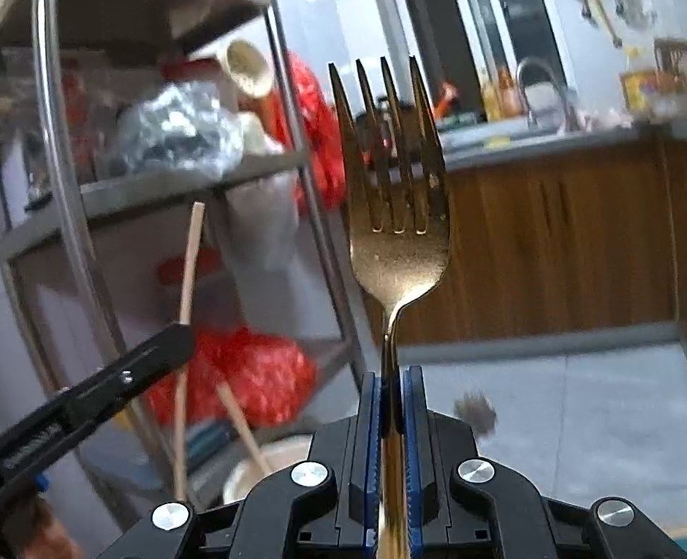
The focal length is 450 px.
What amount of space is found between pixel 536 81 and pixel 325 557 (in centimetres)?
210.3

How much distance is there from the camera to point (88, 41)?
0.746 m

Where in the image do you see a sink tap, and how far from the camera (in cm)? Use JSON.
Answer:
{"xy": [522, 88], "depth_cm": 178.4}

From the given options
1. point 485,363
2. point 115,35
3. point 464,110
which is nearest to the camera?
point 115,35

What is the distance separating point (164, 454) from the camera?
0.548 metres

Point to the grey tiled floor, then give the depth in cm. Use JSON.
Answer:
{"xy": [577, 436], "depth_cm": 108.0}

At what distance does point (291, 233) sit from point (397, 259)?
1.101m

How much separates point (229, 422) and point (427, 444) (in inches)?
26.59

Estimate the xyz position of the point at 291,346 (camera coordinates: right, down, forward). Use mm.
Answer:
(-100, 127, 855)

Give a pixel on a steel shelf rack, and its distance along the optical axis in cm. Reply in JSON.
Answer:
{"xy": [56, 156], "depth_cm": 46.0}

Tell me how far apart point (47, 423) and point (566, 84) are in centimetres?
214.6

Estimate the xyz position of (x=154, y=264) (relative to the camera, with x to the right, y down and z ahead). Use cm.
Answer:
(-44.4, -3.4, 99.1)

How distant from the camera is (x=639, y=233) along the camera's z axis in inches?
48.99

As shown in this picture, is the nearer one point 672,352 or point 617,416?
point 617,416

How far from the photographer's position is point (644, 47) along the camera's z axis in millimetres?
1389

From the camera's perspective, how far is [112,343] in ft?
1.672

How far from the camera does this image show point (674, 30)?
1.228 metres

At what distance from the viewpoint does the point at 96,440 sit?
2.201ft

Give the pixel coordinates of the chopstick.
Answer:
[189,260]

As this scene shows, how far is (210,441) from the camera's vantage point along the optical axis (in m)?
0.658
